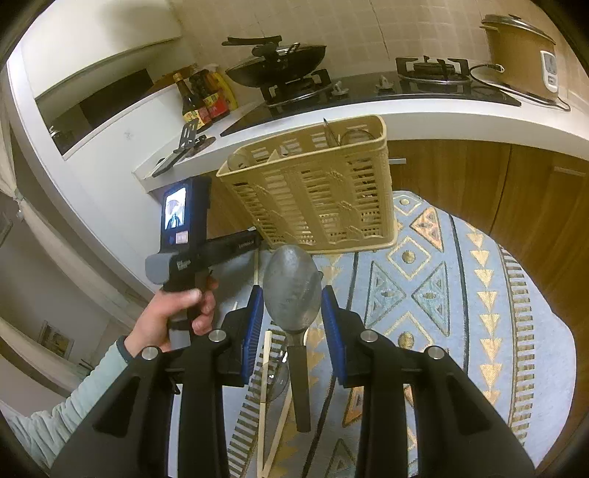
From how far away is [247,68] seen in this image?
1.477 feet

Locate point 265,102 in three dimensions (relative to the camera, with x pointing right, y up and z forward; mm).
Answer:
(-88, 439, 626)

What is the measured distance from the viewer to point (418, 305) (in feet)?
0.666

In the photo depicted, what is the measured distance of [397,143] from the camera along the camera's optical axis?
334mm

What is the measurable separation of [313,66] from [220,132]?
330 mm

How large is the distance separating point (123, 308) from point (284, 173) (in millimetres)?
1038

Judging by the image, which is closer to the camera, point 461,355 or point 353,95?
point 461,355

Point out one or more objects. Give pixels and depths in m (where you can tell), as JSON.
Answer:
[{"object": "wooden cabinets", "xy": [479, 177], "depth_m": 0.318}, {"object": "rice cooker", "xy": [519, 52]}, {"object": "metal spoon", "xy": [292, 291], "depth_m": 0.120}, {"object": "counter", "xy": [442, 114], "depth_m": 0.256}, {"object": "wok", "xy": [276, 64], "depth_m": 0.432}, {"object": "patterned rug", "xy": [460, 294], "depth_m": 0.187}]

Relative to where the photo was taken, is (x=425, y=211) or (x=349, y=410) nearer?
(x=349, y=410)

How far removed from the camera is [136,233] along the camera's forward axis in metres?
0.623

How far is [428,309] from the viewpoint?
0.642 feet

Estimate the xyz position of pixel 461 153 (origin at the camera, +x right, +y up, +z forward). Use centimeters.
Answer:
(29.8, 15.3, 29.9)

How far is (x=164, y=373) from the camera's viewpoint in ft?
0.202

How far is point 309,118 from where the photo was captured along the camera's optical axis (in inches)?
15.03

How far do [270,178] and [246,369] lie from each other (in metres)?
0.189

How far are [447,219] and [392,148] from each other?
16.5 centimetres

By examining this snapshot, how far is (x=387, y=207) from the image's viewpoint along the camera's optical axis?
22.3cm

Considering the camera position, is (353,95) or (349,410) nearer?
(349,410)
